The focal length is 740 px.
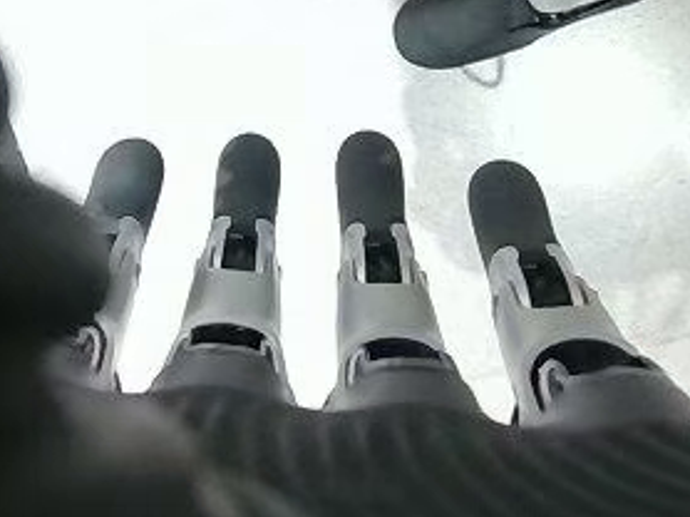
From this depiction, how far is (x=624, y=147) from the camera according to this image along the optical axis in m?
0.54

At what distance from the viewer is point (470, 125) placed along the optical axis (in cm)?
55.2

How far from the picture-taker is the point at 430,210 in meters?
0.56

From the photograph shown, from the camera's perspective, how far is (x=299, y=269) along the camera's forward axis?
0.58 metres

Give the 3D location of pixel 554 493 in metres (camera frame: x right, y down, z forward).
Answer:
(0.017, 0.020, 0.069)

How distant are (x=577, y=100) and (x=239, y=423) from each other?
0.51 m

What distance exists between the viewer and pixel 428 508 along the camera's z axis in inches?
2.57

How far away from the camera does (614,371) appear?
92 millimetres

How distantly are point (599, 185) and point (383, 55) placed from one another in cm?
17.8

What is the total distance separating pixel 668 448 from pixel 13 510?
5.9 centimetres

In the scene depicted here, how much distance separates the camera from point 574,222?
556 millimetres

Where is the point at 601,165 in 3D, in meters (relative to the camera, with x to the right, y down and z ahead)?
(0.179, -0.068, 0.549)

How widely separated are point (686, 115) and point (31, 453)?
0.55m

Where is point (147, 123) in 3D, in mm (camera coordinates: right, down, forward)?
(-158, -108, 571)

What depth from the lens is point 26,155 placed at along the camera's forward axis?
0.59 metres

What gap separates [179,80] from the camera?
56.3cm
